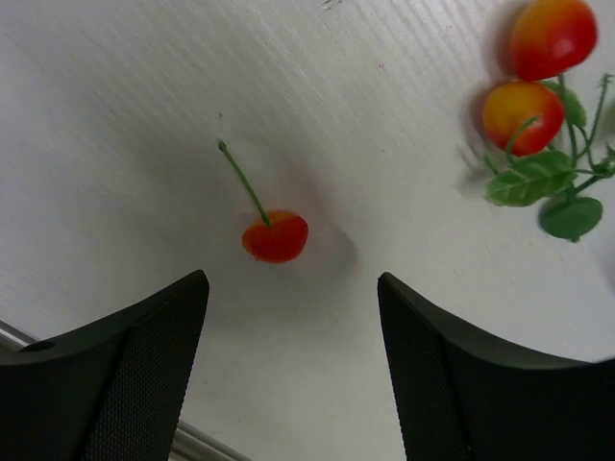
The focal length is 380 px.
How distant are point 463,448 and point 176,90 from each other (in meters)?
0.13

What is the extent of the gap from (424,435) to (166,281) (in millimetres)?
123

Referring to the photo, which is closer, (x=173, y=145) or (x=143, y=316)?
(x=143, y=316)

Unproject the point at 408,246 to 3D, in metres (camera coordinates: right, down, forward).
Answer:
(0.044, 0.004, 0.163)

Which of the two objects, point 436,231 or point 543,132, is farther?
point 436,231

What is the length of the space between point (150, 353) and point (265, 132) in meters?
0.08

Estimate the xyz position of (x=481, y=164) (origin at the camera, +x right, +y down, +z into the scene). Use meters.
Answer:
(0.067, -0.028, 0.145)

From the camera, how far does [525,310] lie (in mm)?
186

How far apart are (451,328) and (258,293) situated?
10.2 cm

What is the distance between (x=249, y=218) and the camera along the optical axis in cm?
15.3

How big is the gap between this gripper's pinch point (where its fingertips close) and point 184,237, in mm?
48

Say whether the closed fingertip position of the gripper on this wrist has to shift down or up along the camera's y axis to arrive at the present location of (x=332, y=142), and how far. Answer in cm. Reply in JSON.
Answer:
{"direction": "up", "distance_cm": 5.1}

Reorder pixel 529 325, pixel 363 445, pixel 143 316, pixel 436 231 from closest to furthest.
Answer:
pixel 143 316 < pixel 436 231 < pixel 529 325 < pixel 363 445

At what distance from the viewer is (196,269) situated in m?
0.17

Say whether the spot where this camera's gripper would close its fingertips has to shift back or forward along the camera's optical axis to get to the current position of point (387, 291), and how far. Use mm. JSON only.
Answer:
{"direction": "back", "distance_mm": 19}

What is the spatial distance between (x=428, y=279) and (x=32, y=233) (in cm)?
17.1

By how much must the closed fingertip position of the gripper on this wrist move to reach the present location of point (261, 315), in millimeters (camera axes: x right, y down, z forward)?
(-16, 21, 31)

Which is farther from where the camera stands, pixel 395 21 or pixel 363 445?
pixel 363 445

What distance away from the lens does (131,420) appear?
8.5cm

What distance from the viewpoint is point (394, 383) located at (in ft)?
0.39

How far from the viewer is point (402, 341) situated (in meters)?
0.11

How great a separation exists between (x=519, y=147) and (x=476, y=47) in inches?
1.42

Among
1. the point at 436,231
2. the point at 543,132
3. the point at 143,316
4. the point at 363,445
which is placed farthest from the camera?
the point at 363,445

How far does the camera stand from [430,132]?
13.7 cm

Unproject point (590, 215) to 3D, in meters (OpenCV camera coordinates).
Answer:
(0.116, -0.008, 0.152)

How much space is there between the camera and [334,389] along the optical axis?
0.21m

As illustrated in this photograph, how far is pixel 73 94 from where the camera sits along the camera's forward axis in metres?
0.13
